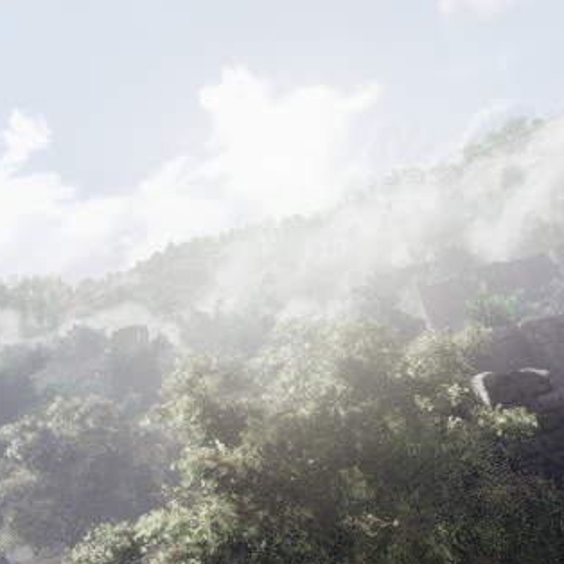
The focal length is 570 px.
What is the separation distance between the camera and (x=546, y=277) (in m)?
80.1

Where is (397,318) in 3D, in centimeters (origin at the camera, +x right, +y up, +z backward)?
(751, -192, -3866)

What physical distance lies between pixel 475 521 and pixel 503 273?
6821 centimetres

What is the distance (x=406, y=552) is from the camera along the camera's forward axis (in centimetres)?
741

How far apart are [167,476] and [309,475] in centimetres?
2258

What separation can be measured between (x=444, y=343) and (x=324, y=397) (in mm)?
2594

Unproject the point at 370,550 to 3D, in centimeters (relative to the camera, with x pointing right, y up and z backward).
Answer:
(98, -284, -708)

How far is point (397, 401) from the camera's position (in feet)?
30.7

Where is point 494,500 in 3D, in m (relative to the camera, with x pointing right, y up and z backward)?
(2.83, -2.76, -8.41)

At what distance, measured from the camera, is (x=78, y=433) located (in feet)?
94.5

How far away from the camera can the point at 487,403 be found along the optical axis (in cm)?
1213

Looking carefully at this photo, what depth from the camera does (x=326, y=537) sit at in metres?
7.72

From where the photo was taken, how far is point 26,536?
26990mm

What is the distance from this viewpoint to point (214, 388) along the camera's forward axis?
9040 millimetres

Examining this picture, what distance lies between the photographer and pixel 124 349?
5074 cm
